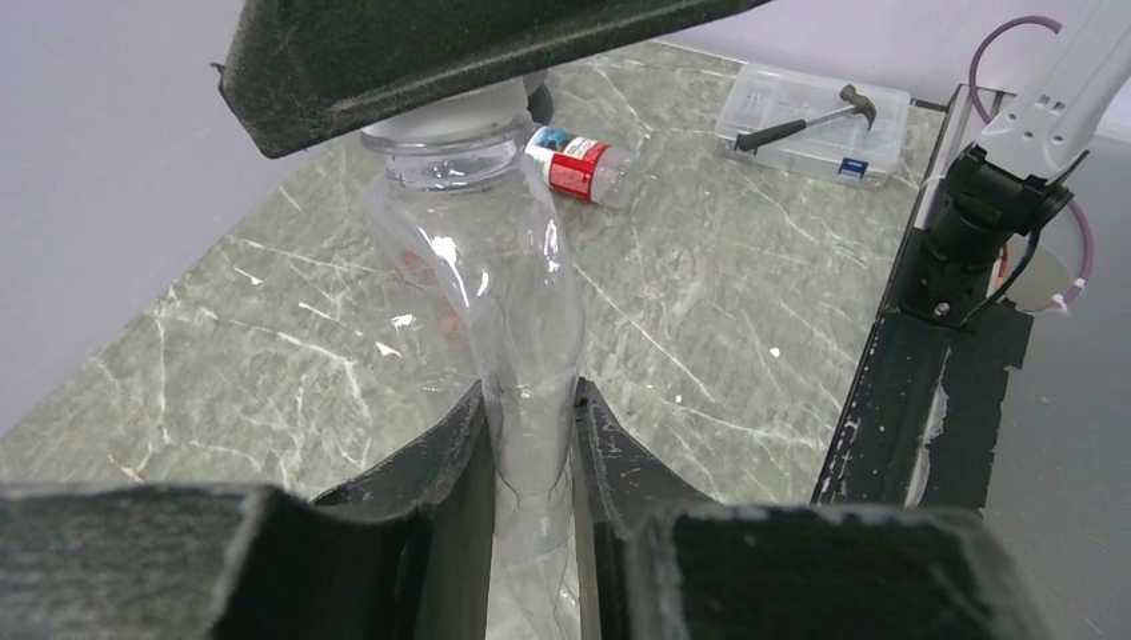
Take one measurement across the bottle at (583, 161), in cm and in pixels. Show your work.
True size ≈ 6.5 cm
Edge pixels: (573, 195), (591, 139)
Apparent size = √((591 - 573)² + (195 - 139)²) = 59 px
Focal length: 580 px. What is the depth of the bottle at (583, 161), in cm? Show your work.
Distance from the camera = focal length × true size / apparent size = 580 × 6.5 / 59 = 63.9 cm
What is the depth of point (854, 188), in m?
0.657
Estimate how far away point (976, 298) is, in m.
0.550
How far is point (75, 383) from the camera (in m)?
0.595
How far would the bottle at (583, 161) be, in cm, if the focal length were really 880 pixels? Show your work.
Distance from the camera = focal length × true size / apparent size = 880 × 6.5 / 59 = 96.9 cm
